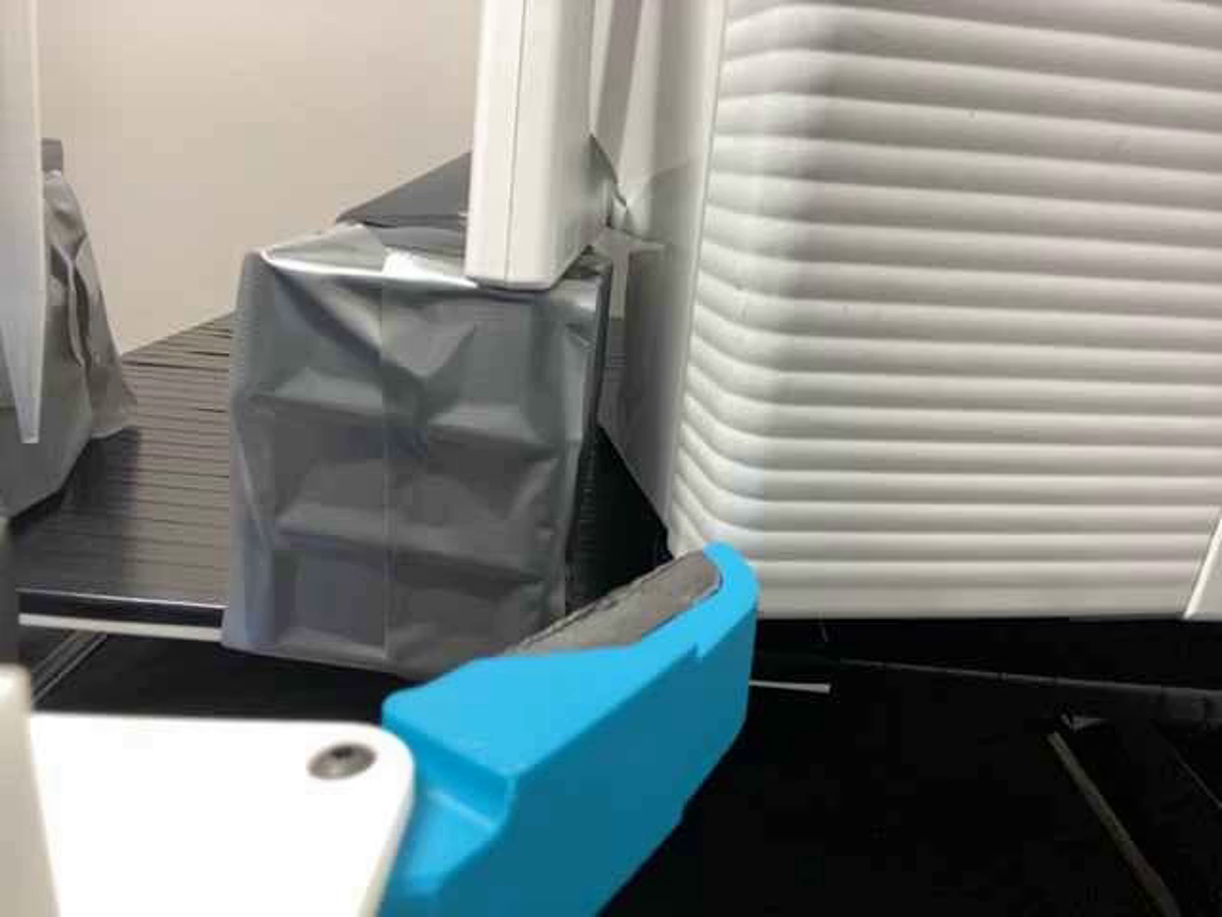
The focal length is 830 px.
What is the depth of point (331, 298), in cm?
19.4
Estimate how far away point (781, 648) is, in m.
0.260
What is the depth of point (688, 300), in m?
0.209
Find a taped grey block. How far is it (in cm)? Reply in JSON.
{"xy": [411, 480], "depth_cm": 21.0}
